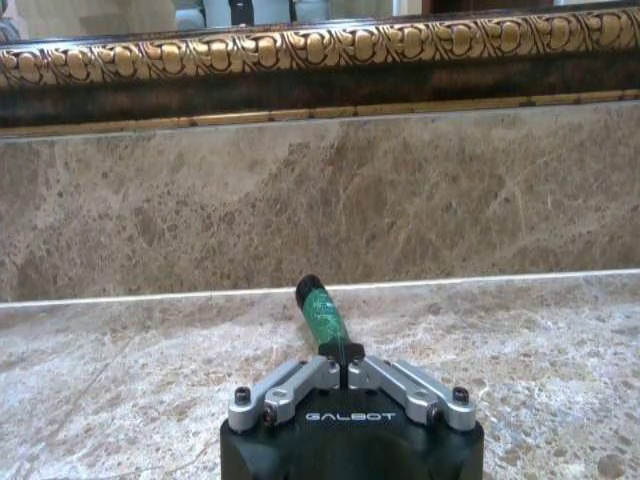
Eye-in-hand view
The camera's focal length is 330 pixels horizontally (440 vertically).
Camera-wise, the point at column 612, row 240 or the point at column 483, row 337, which is closer?
the point at column 483, row 337
Where along the depth axis is the point at column 485, row 303, counting from the camera? No need to be exact.
291 millimetres
From where this photo was taken, how far away is the point at column 577, row 48? No need to be exact.
265 millimetres
Looking at this photo, what's the depth of the point at column 148, row 76? No need to be exact.
269 millimetres
